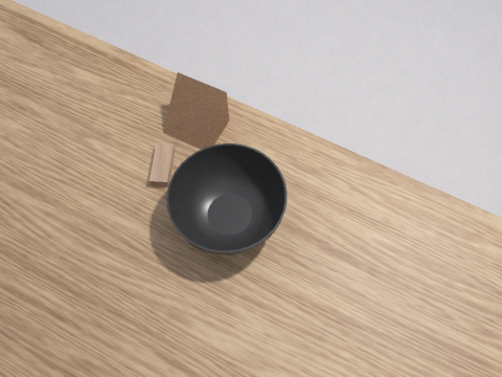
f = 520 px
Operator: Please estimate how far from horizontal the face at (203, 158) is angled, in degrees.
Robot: 76°
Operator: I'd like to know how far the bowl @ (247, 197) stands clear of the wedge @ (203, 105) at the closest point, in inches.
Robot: 2.1 inches
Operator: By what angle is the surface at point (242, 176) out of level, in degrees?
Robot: 47°
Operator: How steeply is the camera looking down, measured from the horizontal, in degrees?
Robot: 64°
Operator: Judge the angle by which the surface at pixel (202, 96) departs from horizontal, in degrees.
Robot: 48°
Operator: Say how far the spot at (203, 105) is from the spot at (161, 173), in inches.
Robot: 5.1 inches
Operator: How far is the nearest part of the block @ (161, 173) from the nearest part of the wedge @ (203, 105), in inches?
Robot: 0.7 inches
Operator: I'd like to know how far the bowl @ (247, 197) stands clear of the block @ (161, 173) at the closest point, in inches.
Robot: 1.6 inches
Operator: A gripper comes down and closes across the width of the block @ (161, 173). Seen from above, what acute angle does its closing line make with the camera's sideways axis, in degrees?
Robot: 8°
